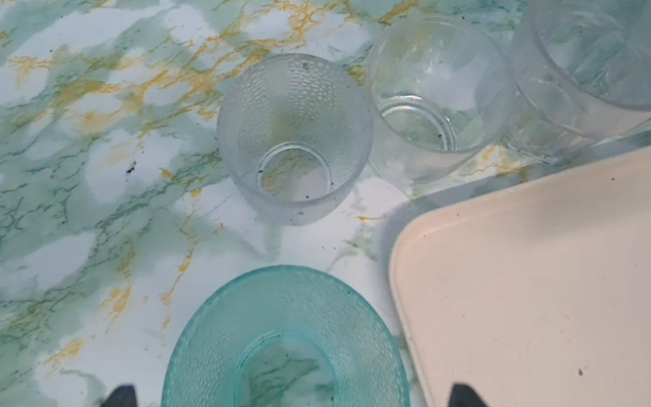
* **camera range to the surface at 179,108:** 32.6 cm.
* **lens-to-surface at 624,331 distance:** 30.7 cm.
* **range to the surface at 525,404:** 29.3 cm.
